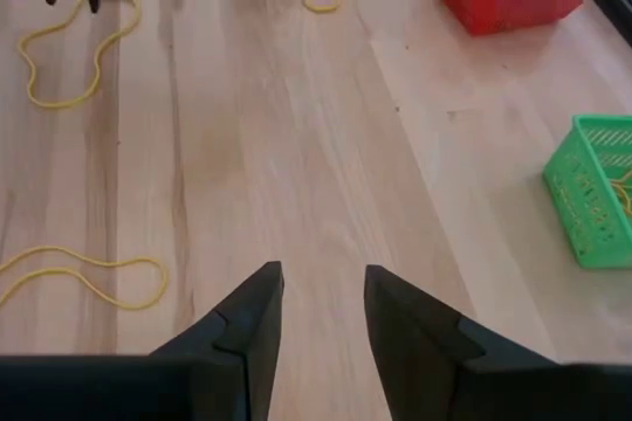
(1) The green basket at (612, 144): lateral and vertical shift needed to align the TCP, in millimetres? Roughly is fine.
Solution: 246 millimetres to the right, 1 millimetre up
(2) Calculate the end-effector-frame translation, excluding approach, that aligns the gripper with the red basket at (488, 16). [millimetres] Roughly is fine.
Solution: 185 millimetres to the right, 107 millimetres up
(3) Tell me whether the jaws would still fall short of the green basket at (612, 144) once pushed 500 millimetres along their axis.
Solution: no
(4) Suppose you drive the end effector forward by 200 millimetres. Would you still come up short of the red basket at (488, 16)?
Solution: yes
